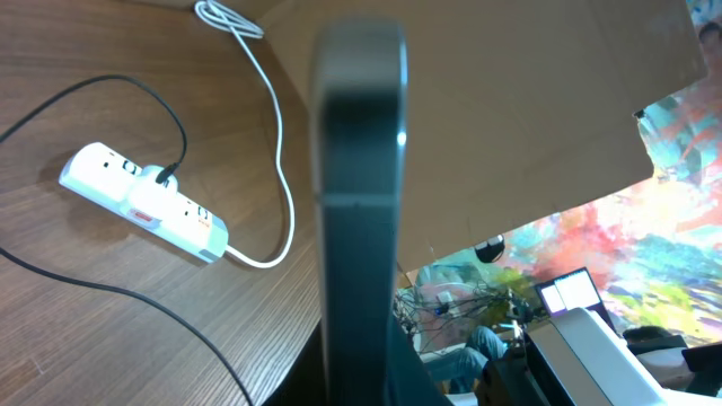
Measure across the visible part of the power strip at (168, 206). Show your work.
Real span ≈ 20.1 cm
Edges: (74, 156), (227, 237)
Apparent span = sqrt((227 - 74)^2 + (237 - 156)^2) = 173 px
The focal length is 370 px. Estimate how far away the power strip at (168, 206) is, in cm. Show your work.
Depth = focal length * real span / apparent span = 370 * 20.1 / 173 = 43.0 cm
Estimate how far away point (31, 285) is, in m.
0.33
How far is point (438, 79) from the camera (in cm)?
84.5
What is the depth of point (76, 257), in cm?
37.2
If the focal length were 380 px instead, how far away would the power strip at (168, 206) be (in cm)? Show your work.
Depth = focal length * real span / apparent span = 380 * 20.1 / 173 = 44.2 cm
